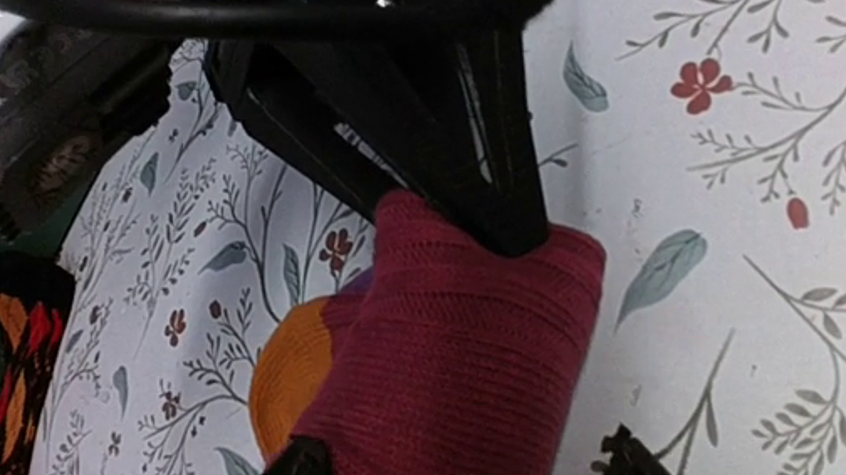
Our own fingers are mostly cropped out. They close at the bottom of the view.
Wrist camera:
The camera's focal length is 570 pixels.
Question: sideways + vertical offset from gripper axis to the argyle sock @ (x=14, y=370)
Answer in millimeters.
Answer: left: 297 mm; down: 150 mm

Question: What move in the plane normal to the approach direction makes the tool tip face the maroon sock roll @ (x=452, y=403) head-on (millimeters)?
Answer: left: 2 mm; up: 7 mm

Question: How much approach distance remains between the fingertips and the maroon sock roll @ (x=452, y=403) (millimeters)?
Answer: 9 mm

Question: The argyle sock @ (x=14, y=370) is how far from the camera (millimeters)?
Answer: 282 mm

